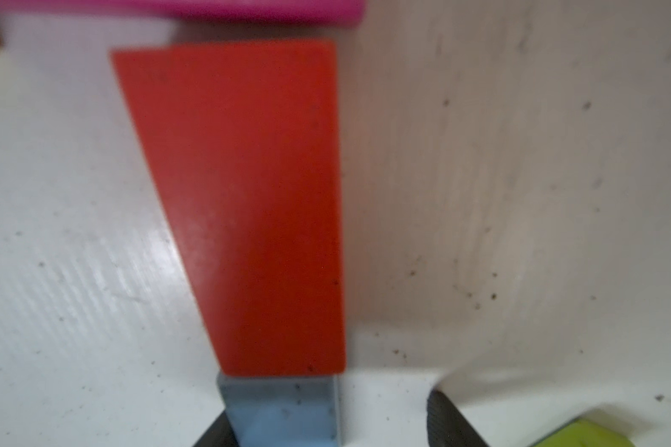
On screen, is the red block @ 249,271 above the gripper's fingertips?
Yes.

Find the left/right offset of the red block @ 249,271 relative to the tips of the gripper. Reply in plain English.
The arm's lateral step to align the jaws with the red block @ 249,271 is 0.017 metres to the left.

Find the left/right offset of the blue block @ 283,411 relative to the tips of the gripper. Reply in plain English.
The arm's lateral step to align the jaws with the blue block @ 283,411 is 0.014 metres to the left.

